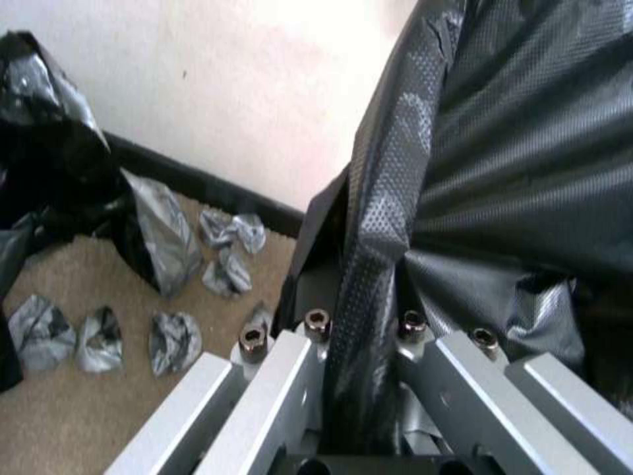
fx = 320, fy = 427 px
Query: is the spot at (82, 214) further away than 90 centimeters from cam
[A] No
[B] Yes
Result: [A]
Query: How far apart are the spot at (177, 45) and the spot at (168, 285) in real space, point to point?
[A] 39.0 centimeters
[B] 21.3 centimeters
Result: [B]
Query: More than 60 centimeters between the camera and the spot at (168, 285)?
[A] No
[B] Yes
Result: [A]
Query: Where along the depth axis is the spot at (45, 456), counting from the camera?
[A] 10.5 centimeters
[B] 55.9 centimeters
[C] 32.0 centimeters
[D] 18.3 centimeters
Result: [C]
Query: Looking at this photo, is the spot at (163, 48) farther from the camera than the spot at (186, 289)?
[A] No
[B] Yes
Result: [A]
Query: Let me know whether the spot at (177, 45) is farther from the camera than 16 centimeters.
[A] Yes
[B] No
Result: [A]
